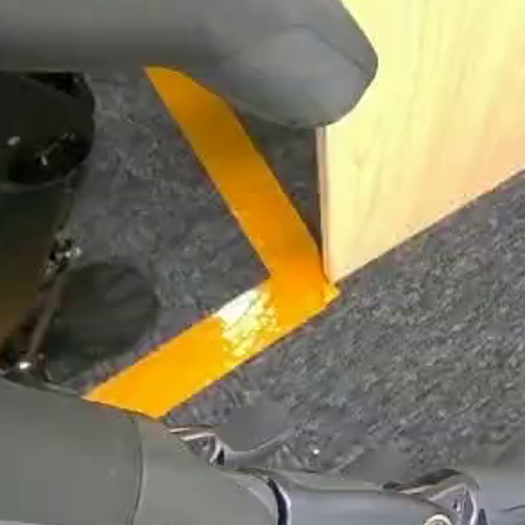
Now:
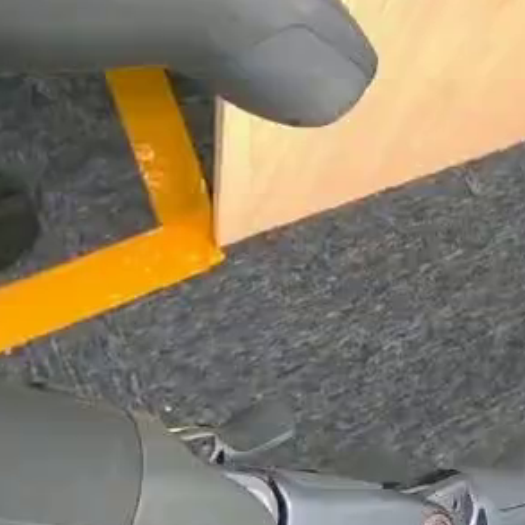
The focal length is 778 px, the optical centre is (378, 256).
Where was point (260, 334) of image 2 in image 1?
[391, 360]
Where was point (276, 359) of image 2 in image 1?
[413, 381]
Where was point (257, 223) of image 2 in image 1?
[364, 251]
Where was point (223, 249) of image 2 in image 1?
[337, 285]
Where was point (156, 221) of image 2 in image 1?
[266, 271]
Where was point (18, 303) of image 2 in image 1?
[152, 376]
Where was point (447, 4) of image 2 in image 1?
out of view
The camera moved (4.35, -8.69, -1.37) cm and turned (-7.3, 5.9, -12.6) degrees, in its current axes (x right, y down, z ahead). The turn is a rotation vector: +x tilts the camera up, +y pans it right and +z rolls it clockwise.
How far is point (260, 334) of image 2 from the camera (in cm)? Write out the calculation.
Same point in image 1: (391, 360)
Lens distortion: small
Corrected for the turn = (391, 360) rotated by (7.3, -5.9, 12.6) degrees = (299, 253)
Shift in y = 253 - 334 = -81 px
Pixels from centre = 253 - 256 = -3 px
Depth = (focal length * move down - pixels from centre * move ahead) / shift = (778 * (-8.69) - (-3) * (-1.37)) / (-81) = (-6760.82 - 4.11) / (-81) = -6764.93 / (-81) = 83.5 cm
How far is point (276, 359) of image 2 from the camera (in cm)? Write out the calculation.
Same point in image 1: (413, 381)
Lens distortion: small
Corrected for the turn = (413, 381) rotated by (7.3, -5.9, 12.6) degrees = (316, 277)
Shift in y = 277 - 359 = -82 px
Pixels from centre = 277 - 256 = 21 px
Depth = (focal length * move down - pixels from centre * move ahead) / shift = (778 * (-8.69) - 21 * (-1.37)) / (-82) = (-6760.82 - (-28.77)) / (-82) = -6732.05 / (-82) = 82.1 cm
